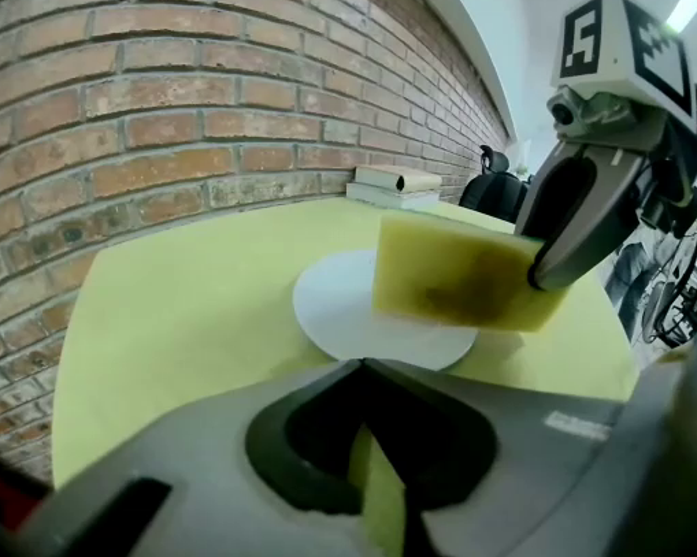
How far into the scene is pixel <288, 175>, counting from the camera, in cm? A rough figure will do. That's 38 cm.
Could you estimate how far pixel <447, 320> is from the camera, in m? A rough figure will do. That's 0.14 m.
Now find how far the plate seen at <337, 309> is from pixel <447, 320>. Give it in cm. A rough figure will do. It comes to 8 cm.
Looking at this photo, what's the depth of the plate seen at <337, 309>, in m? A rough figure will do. About 0.16 m.
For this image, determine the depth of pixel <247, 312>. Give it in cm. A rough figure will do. Estimated at 15 cm.
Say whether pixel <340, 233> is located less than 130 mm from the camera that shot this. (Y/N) N
